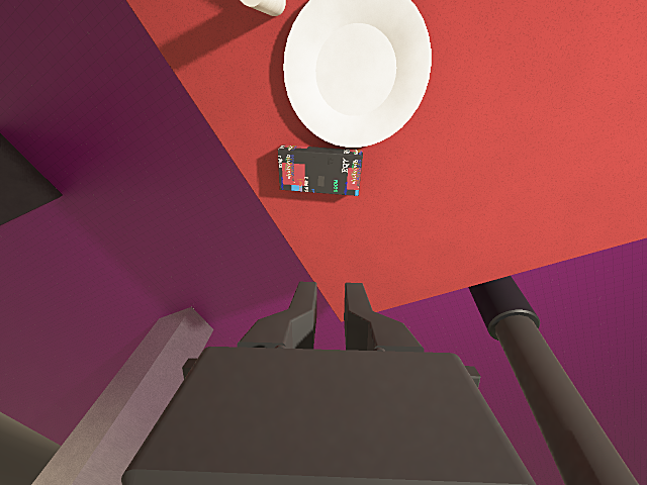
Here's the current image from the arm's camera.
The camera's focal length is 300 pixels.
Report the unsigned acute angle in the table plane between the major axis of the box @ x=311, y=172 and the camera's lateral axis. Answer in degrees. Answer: 2
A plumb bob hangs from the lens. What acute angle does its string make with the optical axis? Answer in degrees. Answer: 33
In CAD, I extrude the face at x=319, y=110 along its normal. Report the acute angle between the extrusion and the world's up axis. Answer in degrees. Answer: 20
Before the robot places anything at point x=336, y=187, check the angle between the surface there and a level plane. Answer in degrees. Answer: 0
